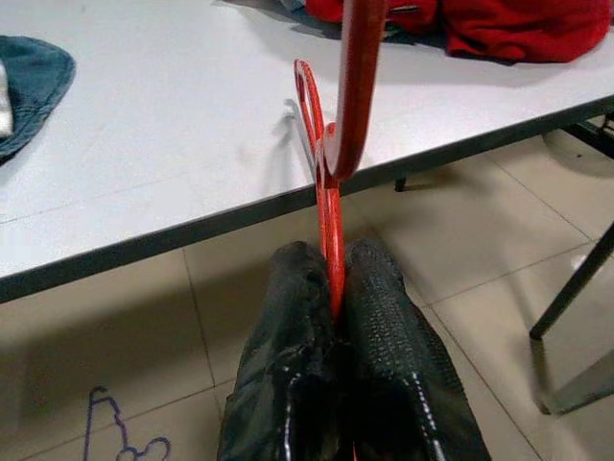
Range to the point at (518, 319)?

~94.3 centimetres

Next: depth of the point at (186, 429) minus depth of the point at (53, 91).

~50.8 centimetres

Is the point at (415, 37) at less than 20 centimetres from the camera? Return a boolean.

False

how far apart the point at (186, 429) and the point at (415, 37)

~82.2 centimetres

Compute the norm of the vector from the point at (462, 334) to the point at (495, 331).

~8.0 centimetres

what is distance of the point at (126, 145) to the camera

~24.0 centimetres

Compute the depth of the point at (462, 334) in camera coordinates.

~92.1 centimetres

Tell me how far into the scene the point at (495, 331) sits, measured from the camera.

~92.5 centimetres

